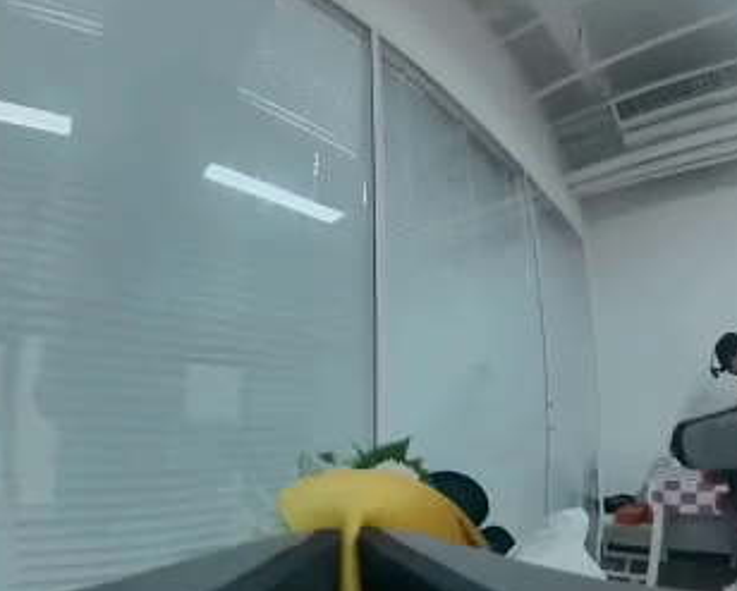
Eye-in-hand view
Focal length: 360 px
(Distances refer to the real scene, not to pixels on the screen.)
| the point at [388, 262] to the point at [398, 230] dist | 11 cm |
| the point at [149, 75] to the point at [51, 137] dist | 22 cm |
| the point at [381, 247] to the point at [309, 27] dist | 65 cm |
